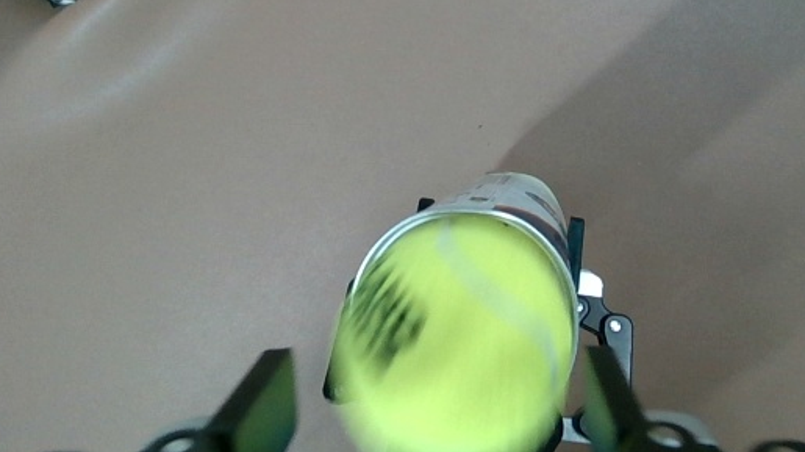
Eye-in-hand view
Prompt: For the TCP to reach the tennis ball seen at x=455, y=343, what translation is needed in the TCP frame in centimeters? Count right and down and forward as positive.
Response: (+0.5, -1.1, -0.9)

